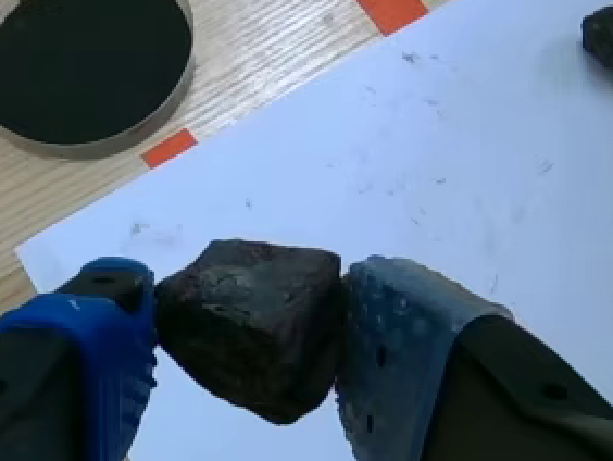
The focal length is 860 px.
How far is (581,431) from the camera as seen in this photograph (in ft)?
0.32

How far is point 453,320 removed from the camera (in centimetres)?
11.8

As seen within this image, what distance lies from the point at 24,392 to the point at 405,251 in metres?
0.22

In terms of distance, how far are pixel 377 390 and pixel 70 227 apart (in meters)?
0.19

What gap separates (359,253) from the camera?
304mm

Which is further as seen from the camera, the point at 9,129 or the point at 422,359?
the point at 9,129

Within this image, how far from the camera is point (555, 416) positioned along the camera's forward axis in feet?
0.33

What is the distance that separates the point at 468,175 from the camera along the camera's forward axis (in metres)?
0.32

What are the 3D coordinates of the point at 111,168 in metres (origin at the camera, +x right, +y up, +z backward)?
(-0.072, 0.023, -0.312)

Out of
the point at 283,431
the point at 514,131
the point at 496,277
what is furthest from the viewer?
the point at 514,131

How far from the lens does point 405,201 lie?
0.31 m

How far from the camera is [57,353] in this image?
0.353 ft

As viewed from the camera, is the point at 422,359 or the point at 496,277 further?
the point at 496,277

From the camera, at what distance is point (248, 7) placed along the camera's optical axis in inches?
13.40

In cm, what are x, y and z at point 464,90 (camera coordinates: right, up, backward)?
(5.6, 5.0, -33.0)

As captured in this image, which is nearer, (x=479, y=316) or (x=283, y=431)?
(x=479, y=316)

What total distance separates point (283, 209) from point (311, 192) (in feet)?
0.04

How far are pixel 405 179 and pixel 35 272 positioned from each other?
0.445 feet

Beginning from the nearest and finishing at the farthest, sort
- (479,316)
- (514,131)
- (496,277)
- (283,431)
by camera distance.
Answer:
1. (479,316)
2. (283,431)
3. (496,277)
4. (514,131)

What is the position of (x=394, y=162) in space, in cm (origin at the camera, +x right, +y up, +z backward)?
(3.0, 2.4, -31.8)

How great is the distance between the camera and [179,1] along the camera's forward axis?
338 mm

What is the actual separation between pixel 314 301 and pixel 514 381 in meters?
0.04
